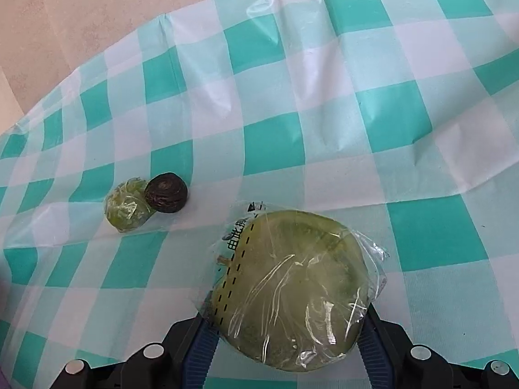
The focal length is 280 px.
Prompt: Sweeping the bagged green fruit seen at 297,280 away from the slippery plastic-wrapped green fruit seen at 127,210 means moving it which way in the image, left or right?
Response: Right.

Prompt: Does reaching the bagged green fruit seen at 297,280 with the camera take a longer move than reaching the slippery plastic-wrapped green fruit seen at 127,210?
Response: No.

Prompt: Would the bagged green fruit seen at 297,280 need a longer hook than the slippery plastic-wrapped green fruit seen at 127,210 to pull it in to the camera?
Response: No.

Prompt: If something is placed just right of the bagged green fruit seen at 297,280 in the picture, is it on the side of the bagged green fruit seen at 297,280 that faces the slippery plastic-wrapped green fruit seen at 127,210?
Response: No.

